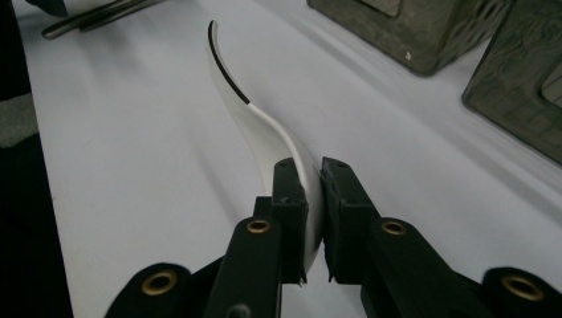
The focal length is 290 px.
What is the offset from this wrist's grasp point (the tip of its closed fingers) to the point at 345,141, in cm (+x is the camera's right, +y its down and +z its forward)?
(3.4, -1.8, 7.7)

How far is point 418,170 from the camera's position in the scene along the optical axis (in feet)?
0.560

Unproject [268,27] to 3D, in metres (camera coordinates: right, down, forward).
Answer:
(-0.012, -0.125, 0.273)

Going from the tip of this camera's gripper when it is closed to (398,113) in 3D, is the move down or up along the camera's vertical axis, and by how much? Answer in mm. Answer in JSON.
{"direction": "up", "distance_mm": 38}

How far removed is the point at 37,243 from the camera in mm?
211

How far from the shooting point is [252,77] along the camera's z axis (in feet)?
0.777

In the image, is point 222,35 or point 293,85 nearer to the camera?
point 293,85

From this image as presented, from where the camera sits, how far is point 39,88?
0.272 meters

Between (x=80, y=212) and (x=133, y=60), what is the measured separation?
0.157 metres

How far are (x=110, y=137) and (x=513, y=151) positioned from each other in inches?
10.84

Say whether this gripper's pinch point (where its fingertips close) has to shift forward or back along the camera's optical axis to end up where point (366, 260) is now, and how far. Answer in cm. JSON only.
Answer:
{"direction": "back", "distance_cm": 4.3}

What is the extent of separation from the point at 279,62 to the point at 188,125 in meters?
0.091

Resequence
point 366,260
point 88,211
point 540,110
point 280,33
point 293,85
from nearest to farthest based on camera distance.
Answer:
point 366,260 < point 540,110 < point 88,211 < point 293,85 < point 280,33

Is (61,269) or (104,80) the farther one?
(104,80)

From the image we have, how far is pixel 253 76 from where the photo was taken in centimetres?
23.8

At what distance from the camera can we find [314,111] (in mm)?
207

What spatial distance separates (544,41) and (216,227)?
19.2 centimetres

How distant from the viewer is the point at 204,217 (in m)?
0.174

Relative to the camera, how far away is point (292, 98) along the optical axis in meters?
0.217

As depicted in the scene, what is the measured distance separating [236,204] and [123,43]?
231 mm

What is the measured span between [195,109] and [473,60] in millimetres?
213

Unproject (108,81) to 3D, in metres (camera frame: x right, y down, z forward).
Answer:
(-0.159, -0.071, 0.263)

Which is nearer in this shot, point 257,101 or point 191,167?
point 191,167

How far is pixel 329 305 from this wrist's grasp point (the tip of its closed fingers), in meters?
0.071

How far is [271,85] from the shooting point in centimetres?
22.8

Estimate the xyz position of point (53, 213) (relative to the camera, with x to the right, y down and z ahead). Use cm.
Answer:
(-15.5, 3.8, 19.5)

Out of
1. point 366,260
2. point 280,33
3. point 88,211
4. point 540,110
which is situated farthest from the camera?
point 280,33
